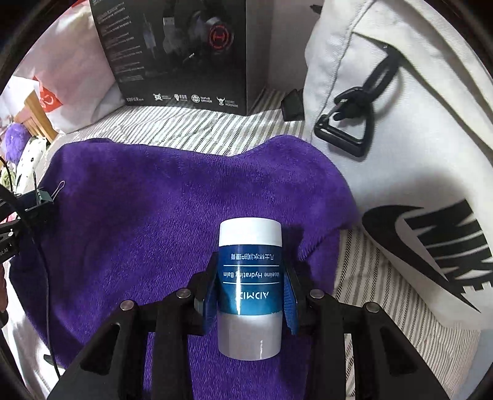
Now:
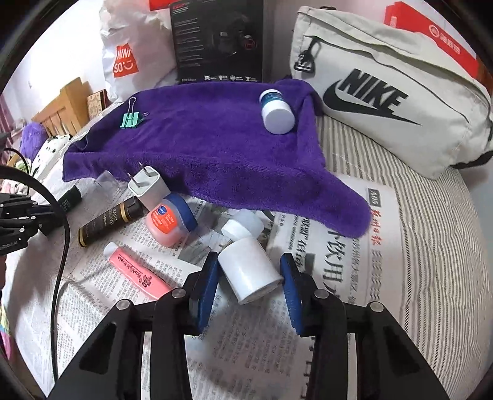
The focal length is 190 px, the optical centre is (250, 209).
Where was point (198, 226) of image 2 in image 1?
out of view
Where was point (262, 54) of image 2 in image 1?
[246, 57]
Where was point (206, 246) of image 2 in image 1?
out of view
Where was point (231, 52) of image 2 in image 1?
[186, 53]
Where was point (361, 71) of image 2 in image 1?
[471, 215]
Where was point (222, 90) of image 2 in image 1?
[154, 168]
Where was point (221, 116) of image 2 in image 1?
[152, 250]
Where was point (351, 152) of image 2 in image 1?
hidden
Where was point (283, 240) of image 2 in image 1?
out of view
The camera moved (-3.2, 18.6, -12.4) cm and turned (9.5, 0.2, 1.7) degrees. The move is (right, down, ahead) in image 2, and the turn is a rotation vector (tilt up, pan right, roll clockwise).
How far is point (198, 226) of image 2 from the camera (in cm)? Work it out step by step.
In image 1: out of view, so can't triangulate
Depth ≈ 14.6 cm
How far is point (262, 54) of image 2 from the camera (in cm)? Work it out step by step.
In image 1: (246, 57)
Lens distortion: too large to triangulate
Depth ≈ 28.0 cm
